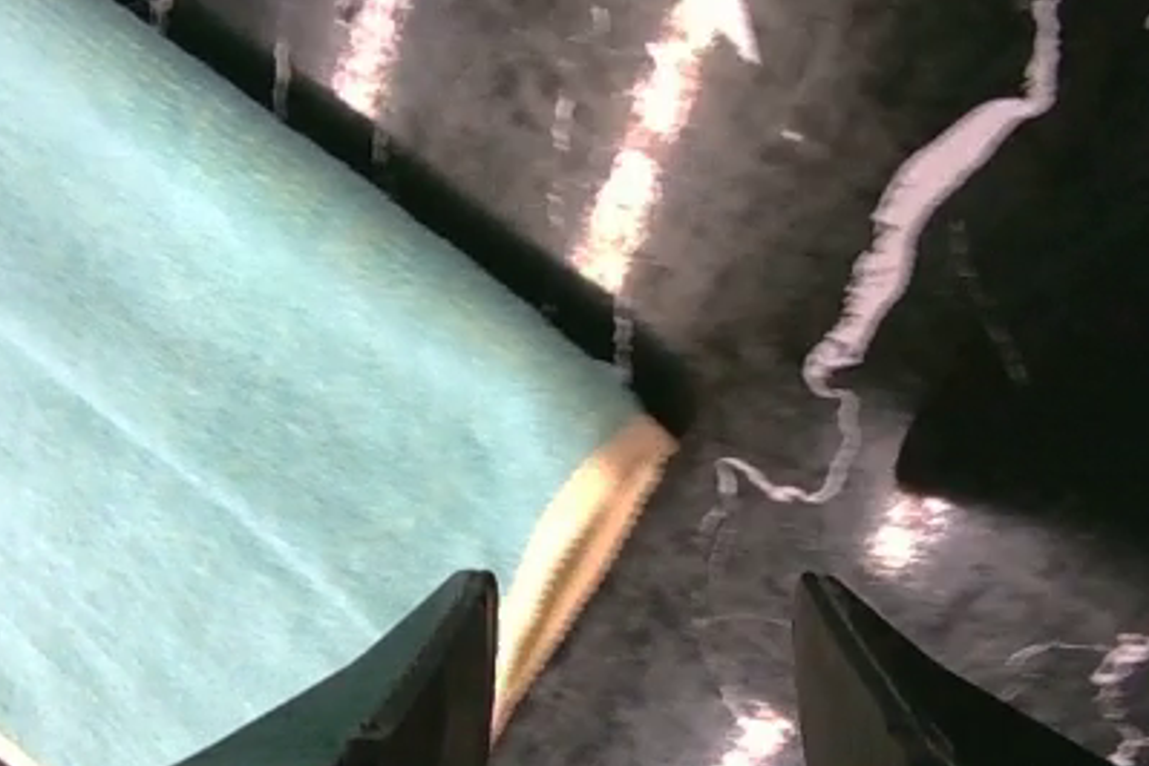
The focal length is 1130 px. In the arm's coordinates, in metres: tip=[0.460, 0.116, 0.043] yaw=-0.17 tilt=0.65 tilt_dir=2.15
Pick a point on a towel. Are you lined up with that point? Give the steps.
Towel: pixel (122, 404)
Spot straight below the gripper: (745, 492)
Gap right in the picture ≈ -0.137 m
Gap up in the picture ≈ -0.006 m (as if seen from straight overhead; perspective puts the point's pixel above the landing spot)
Picture right, in the arm's axes = (cos(yaw), sin(yaw)) = (cos(-0.17), sin(-0.17)) = (0.986, -0.169)
Picture up, in the arm's axes = (-sin(yaw), cos(yaw)) = (0.169, 0.986)
Move = gap right · picture right + gap up · picture up = -0.137 · (0.986, -0.169) + (-0.006) · (0.169, 0.986) = (-0.136, 0.017) m
New position = tip + move = (0.460, 0.116) + (-0.136, 0.017) = (0.324, 0.133) m
Distance to move = √((-0.136)² + 0.017²) = 0.137 m
Lined up (within 0.02 m)? 0.137 ≥ 0.02, so no
